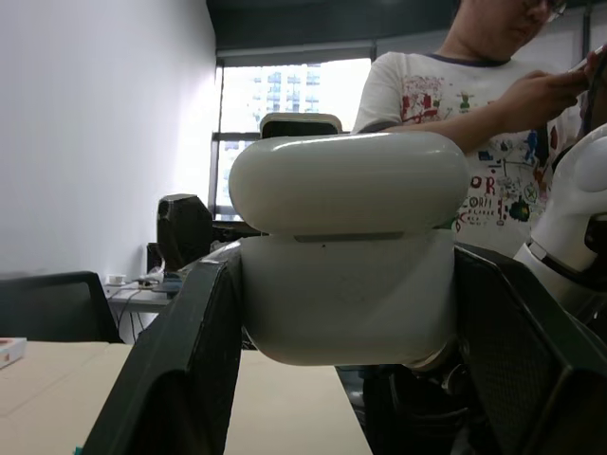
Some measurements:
- How far back from the lens is pixel x=312, y=169, in meters? Tell me briefly.
- From where the picture was taken, pixel x=312, y=169 is about 0.079 m away.
- is pixel x=329, y=381 closer than 0.36 m to the camera
(Y/N)
- N.
- What's the as-the-crow-flies distance from pixel x=595, y=267 to pixel x=312, y=169, in meters? Tell me briefly.
- Measured in 3D, the distance from pixel x=595, y=267 to pixel x=312, y=169 is 0.241 m.
- What depth would a depth sensor at the camera report for pixel x=297, y=208, in meters? Tell me briefly.
- Pixel x=297, y=208 appears at a camera distance of 0.080 m.
